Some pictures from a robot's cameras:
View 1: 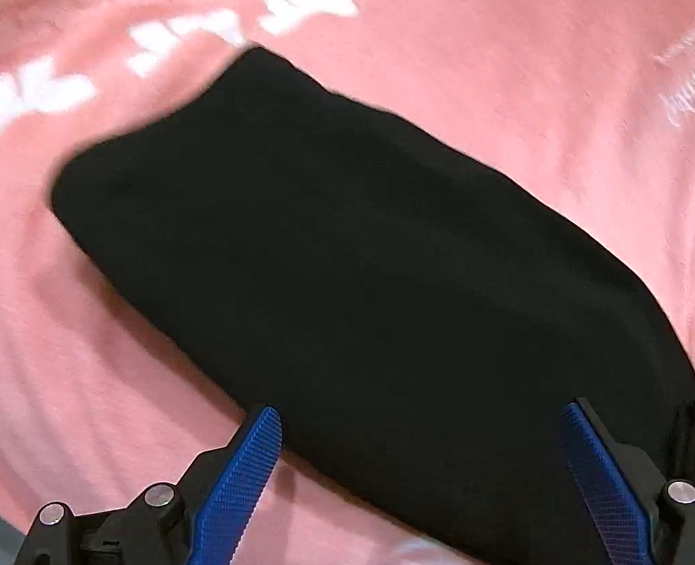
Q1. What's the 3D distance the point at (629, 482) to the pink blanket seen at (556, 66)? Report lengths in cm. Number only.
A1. 45.9

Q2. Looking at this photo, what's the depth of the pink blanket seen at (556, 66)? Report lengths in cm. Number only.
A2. 38.1

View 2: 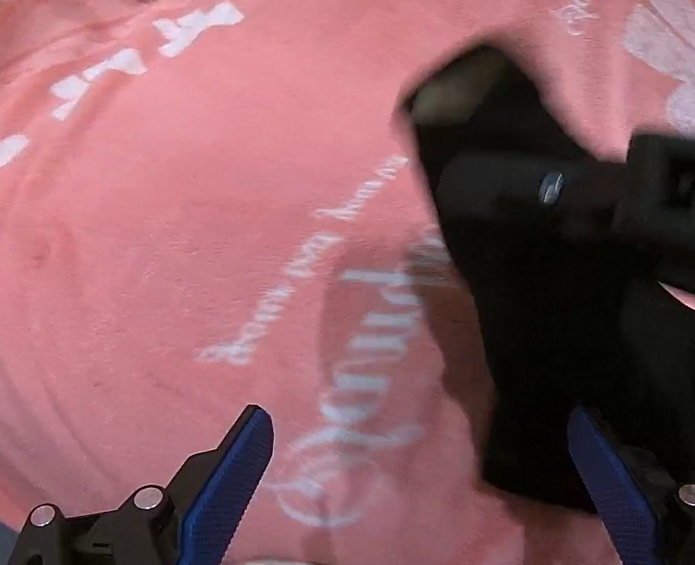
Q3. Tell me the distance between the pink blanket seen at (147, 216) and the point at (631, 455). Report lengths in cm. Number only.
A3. 25.9

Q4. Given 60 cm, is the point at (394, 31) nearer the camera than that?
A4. Yes.

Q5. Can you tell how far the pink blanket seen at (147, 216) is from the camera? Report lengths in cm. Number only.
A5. 23.4

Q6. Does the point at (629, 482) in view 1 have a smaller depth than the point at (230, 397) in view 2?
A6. Yes.

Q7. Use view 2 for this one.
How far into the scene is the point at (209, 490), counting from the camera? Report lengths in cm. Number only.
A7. 8.0

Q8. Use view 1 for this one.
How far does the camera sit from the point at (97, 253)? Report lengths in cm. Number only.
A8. 16.0

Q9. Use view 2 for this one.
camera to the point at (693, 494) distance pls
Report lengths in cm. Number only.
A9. 5.5

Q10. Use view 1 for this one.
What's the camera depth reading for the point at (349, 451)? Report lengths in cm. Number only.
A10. 15.1

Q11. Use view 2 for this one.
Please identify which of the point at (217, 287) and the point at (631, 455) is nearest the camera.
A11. point at (631, 455)

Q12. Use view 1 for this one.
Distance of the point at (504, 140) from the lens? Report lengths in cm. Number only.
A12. 35.2

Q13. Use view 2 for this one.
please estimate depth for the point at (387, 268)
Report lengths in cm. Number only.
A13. 22.7

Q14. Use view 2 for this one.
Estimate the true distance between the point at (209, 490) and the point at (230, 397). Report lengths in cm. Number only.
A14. 10.4

